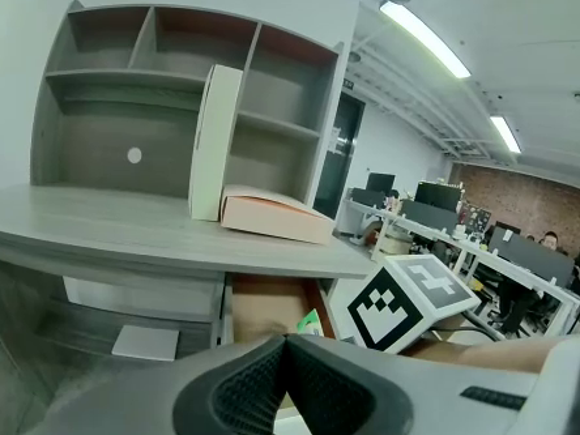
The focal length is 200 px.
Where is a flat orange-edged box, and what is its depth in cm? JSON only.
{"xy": [273, 214], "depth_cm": 39.1}
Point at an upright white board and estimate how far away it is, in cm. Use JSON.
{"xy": [214, 143], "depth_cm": 36.8}
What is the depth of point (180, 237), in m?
0.302
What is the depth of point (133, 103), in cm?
45.6
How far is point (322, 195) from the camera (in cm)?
364.4
